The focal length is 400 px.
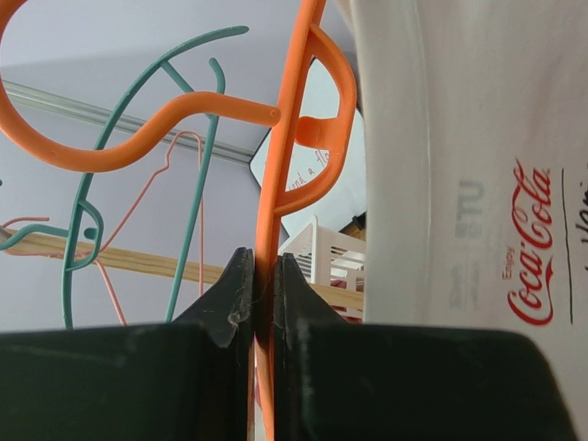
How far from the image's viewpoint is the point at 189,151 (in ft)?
3.400

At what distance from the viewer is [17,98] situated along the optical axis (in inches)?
34.77

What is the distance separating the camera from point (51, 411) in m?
0.030

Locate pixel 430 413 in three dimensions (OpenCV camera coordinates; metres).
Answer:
(0.010, 0.015, 0.031)

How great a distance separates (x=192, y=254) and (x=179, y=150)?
0.931 feet

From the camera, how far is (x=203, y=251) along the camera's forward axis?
0.921m

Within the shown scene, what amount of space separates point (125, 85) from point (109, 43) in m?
0.120

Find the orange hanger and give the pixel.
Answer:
(271,202)

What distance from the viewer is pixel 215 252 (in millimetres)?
966

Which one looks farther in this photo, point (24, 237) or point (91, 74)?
point (91, 74)

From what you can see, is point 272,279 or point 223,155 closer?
point 272,279

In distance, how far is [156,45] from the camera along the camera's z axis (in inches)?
30.15

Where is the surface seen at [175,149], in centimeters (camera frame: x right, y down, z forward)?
(-31.3, -18.6, 102.1)

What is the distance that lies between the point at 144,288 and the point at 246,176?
0.404 metres

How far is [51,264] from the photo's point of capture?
0.802 meters

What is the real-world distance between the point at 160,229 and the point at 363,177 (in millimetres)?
492

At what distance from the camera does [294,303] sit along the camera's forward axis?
96 mm

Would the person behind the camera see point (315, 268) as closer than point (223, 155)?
Yes
